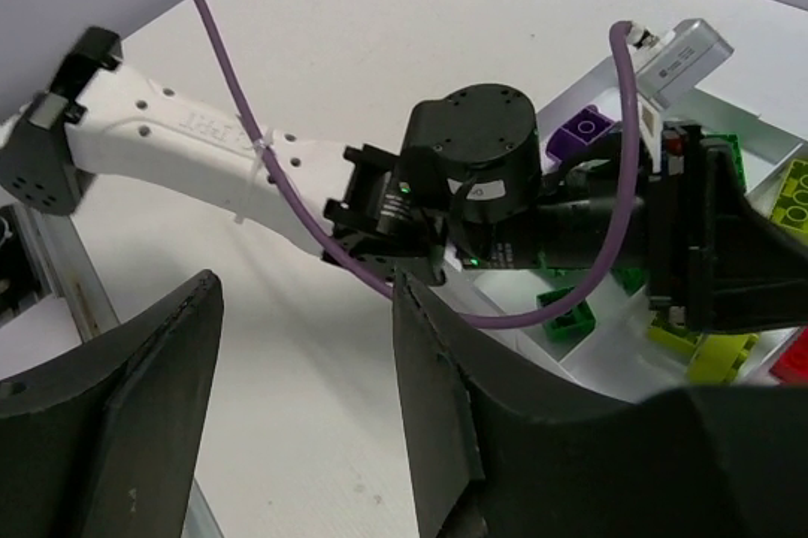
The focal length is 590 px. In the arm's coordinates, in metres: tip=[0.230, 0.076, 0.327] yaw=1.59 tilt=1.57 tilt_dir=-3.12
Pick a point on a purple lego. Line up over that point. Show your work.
Purple lego: at (589, 126)
Going straight down, the gripper lands at: (447, 532)
Gap right in the picture ≈ 0.159 m
Gap up in the picture ≈ 0.296 m
Picture right, in the arm's axes = (cos(yaw), sin(yaw)) = (cos(1.59), sin(1.59)) = (-0.019, 1.000)
Picture up, in the arm's axes = (-sin(yaw), cos(yaw)) = (-1.000, -0.019)
Move = gap right * picture right + gap up * picture up = 0.159 * (-0.019, 1.000) + 0.296 * (-1.000, -0.019) = (-0.299, 0.153) m
Target = tip + move = (0.230, 0.076) + (-0.299, 0.153) = (-0.069, 0.229) m
Distance to move = sqrt((-0.299)^2 + 0.153^2) = 0.336 m
Lined up before the move (within 0.02 m)? 0.336 >= 0.02, so no
